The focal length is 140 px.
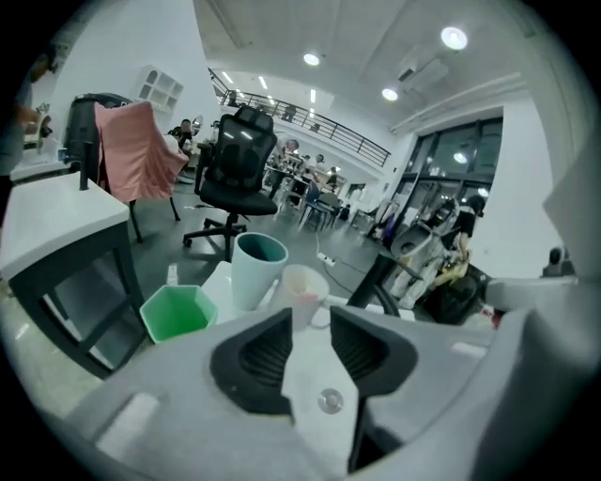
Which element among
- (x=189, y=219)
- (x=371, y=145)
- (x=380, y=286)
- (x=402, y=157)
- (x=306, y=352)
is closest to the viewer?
(x=306, y=352)

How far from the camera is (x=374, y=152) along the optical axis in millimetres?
5164

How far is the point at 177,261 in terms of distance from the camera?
73.2 centimetres

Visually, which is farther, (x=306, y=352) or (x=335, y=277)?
(x=335, y=277)

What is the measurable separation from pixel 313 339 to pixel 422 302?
2199mm

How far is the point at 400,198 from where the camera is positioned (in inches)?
166.21

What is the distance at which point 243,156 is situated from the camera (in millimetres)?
1033

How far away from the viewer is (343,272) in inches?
62.69

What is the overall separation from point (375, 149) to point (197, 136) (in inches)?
251.65

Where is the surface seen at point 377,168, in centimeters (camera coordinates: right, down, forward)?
(286.7, -286.7, 521.7)

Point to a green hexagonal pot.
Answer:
(174, 313)

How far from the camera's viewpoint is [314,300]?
191 millimetres

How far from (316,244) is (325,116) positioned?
568.9cm

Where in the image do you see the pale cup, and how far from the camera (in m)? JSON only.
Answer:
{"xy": [302, 285], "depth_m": 0.225}

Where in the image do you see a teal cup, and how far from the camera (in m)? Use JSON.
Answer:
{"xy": [256, 271], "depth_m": 0.183}

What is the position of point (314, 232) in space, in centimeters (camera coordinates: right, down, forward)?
(11.0, -8.9, 250.0)

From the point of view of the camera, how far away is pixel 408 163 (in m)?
4.247

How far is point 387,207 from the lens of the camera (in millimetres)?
4410

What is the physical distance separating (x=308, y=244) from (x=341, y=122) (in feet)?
18.758

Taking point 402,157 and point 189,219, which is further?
point 402,157
